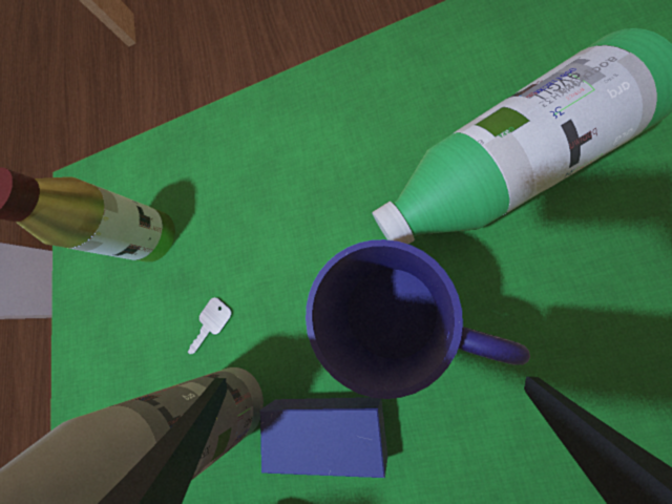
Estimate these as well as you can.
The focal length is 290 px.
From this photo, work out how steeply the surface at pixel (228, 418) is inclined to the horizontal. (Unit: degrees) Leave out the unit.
90
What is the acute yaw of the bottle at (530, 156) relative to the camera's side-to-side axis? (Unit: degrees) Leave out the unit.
30
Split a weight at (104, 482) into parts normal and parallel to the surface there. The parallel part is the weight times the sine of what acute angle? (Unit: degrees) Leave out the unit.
68
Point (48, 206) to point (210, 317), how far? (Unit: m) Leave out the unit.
0.127
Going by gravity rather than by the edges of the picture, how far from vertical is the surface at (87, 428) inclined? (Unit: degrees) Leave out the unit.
23
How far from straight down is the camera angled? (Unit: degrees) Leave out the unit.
18
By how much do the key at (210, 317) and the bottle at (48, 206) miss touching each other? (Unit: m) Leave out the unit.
0.068
